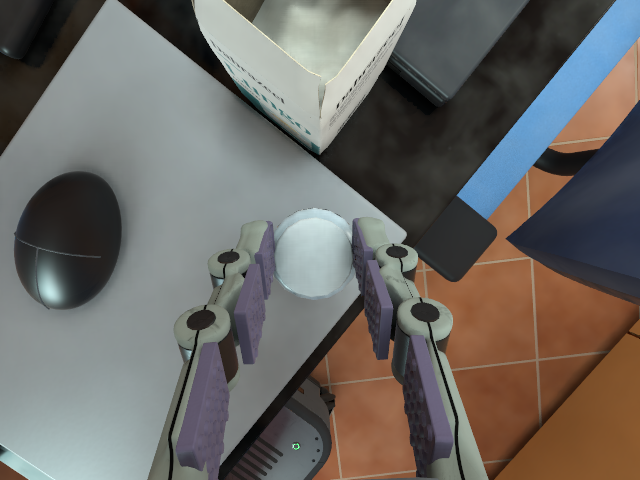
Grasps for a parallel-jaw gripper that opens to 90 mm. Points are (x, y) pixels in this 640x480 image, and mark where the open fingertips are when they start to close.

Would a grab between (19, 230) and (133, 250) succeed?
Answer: Yes

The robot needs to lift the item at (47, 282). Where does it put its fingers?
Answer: [[11, 253], [134, 279]]

